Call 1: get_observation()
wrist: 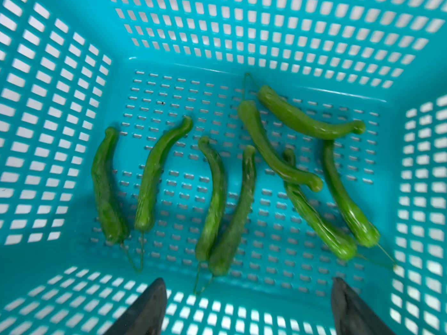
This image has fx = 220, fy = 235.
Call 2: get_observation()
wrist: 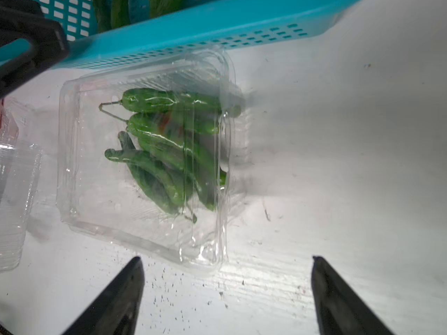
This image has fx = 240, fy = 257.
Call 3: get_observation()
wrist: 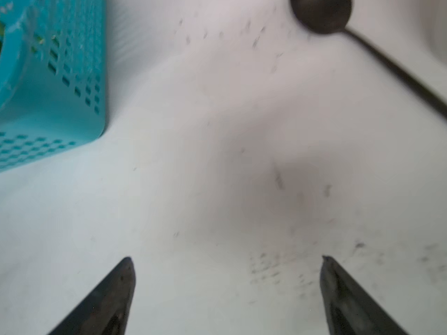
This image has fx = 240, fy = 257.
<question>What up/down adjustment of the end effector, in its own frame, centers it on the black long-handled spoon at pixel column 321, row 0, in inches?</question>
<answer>3.7 in up</answer>
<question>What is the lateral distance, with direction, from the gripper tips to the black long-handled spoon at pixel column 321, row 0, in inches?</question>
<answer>2.9 in to the right</answer>
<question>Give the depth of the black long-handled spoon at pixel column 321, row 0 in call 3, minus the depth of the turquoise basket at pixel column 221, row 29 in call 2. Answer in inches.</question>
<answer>3.2 in</answer>
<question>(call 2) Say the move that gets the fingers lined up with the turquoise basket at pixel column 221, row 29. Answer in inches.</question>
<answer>0.2 in to the left and 3.2 in up</answer>
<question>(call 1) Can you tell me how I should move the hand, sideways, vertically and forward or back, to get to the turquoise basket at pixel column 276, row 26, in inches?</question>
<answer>0.8 in to the right, 4.1 in up and 5.4 in forward</answer>
